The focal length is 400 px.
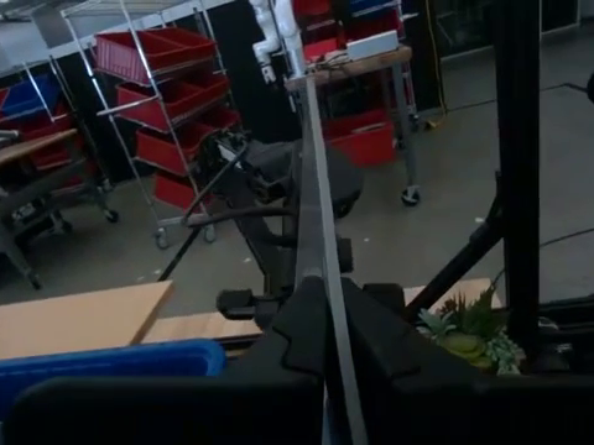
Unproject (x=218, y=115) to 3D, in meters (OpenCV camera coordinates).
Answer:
(-0.673, -0.915, 3.427)

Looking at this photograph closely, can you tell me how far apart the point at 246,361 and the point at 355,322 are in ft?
0.09

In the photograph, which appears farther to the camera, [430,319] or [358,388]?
[430,319]

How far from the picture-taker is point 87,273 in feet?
9.69

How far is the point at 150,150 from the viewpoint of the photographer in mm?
2891

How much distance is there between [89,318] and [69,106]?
11.439 ft

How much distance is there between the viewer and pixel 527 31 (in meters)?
0.41

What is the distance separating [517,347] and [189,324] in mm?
680

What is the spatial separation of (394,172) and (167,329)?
2.79 meters

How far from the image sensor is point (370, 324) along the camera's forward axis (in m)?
0.08

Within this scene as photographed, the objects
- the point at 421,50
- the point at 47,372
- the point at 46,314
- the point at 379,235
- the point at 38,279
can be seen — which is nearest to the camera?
the point at 47,372

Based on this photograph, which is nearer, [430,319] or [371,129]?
[430,319]

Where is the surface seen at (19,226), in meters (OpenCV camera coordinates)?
(-2.306, 0.035, 3.283)

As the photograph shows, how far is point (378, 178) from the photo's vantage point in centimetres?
335.7

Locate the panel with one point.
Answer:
(314, 210)

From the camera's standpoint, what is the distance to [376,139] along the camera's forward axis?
3.31 meters

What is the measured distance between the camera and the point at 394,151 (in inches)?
132.81

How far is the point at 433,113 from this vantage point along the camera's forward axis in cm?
413.5
